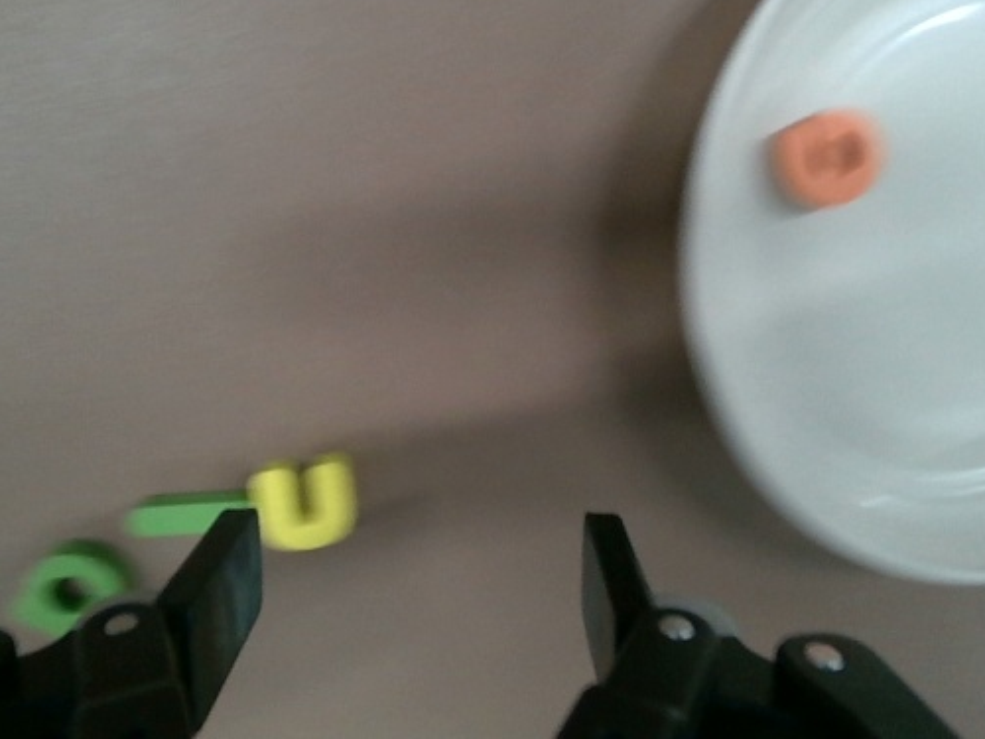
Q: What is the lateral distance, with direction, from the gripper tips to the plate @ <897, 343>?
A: Right: 13.5 cm
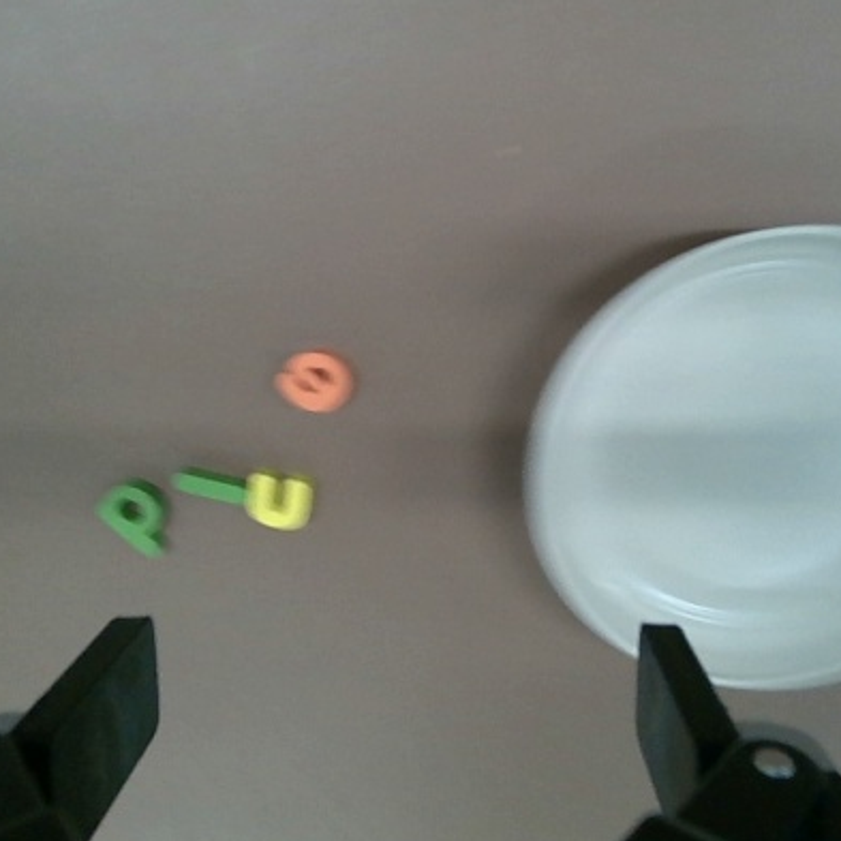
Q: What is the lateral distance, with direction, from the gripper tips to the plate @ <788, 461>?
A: Right: 15.2 cm
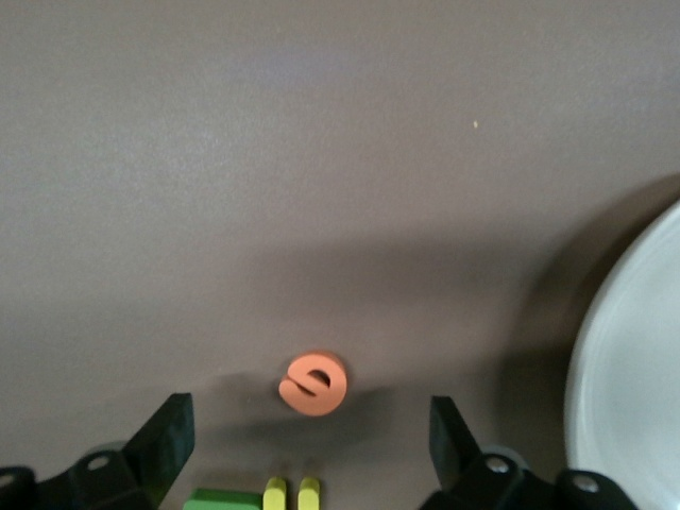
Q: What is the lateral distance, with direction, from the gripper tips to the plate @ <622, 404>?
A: Right: 12.7 cm
